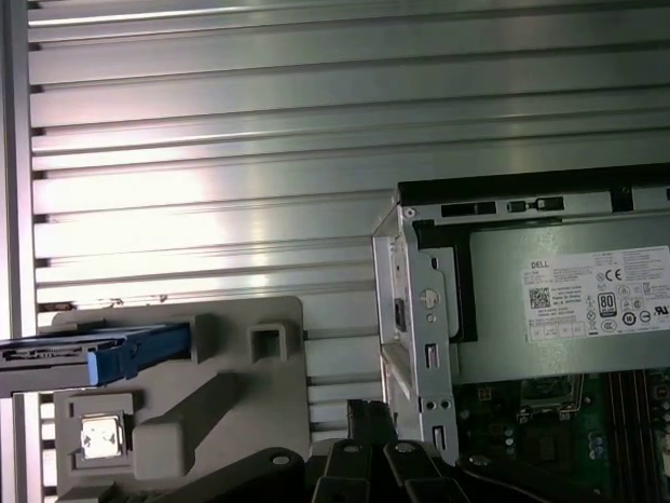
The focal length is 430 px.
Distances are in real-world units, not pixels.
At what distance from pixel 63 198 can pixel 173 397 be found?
8.05 inches

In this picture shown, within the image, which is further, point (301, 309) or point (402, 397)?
point (301, 309)

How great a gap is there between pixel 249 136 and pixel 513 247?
25.9cm

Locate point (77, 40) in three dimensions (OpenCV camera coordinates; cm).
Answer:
(-23.7, -19.4, 39.2)

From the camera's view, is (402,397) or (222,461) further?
(222,461)

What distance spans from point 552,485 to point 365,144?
0.328 metres

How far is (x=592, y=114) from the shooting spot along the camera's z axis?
38.4 centimetres

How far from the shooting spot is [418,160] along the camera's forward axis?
382 millimetres

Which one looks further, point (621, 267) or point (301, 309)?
point (301, 309)

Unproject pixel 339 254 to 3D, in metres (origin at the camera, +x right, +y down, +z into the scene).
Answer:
(0.004, 0.003, 0.377)

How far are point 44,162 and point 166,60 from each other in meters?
0.144

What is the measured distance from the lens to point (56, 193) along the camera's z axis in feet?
1.258

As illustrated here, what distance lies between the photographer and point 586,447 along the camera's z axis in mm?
344

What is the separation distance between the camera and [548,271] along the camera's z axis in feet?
0.705

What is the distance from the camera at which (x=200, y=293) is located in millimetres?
377

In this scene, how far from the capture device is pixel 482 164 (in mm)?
382

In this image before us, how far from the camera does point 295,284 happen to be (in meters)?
0.376
